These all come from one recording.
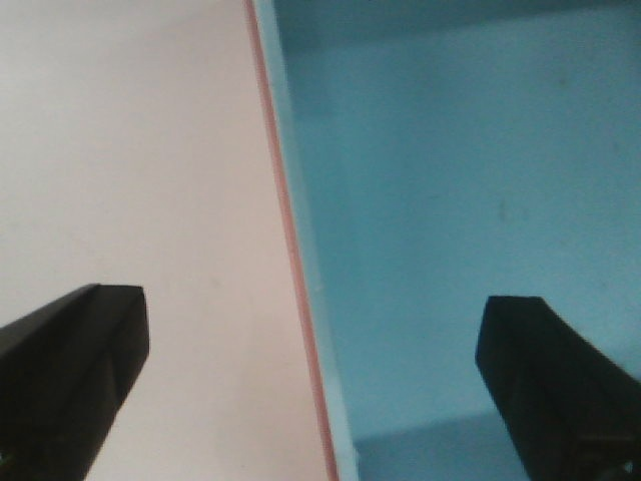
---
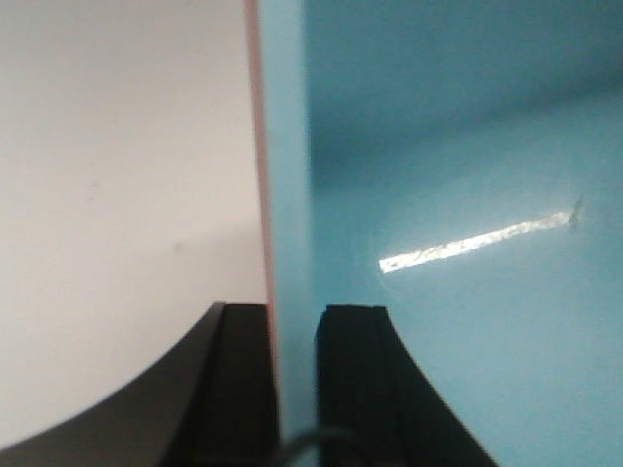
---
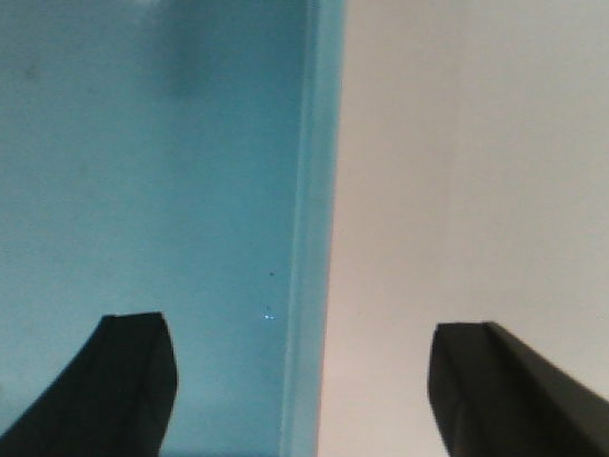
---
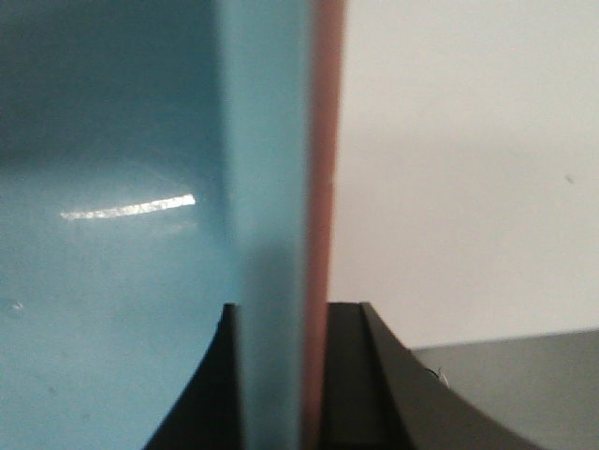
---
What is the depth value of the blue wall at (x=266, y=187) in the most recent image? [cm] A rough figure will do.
16 cm
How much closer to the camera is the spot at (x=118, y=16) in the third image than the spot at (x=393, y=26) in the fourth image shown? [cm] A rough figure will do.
5 cm
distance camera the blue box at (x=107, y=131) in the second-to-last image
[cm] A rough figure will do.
21 cm
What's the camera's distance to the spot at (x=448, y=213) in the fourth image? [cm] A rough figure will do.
27 cm
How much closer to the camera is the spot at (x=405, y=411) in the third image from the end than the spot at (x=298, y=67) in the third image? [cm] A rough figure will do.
14 cm
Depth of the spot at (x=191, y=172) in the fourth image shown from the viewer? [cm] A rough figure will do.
18 cm
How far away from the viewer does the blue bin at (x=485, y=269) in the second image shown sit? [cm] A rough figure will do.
20 cm
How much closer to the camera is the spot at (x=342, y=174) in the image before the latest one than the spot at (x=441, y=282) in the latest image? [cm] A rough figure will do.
7 cm
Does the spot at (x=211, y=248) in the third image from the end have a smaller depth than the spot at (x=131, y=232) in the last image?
nope
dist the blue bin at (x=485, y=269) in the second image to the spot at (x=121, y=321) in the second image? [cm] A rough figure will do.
17 cm
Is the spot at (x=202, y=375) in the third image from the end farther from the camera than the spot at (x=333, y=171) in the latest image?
nope
